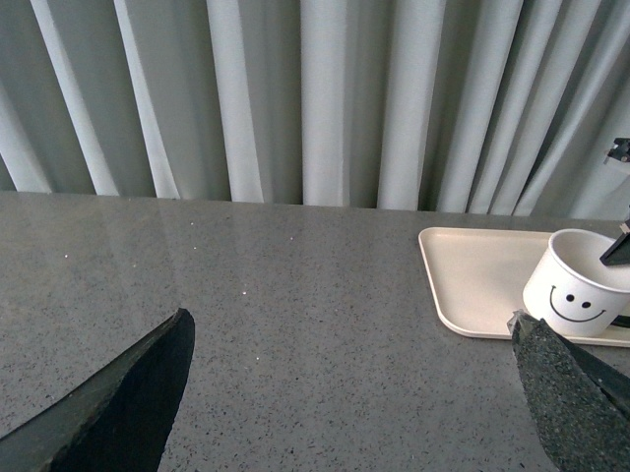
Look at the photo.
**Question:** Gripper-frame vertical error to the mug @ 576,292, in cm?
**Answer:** 17.5 centimetres down

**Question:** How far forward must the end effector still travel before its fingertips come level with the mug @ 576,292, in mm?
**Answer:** 242 millimetres

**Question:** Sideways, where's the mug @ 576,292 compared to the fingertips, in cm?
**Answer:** 26.0 centimetres to the right

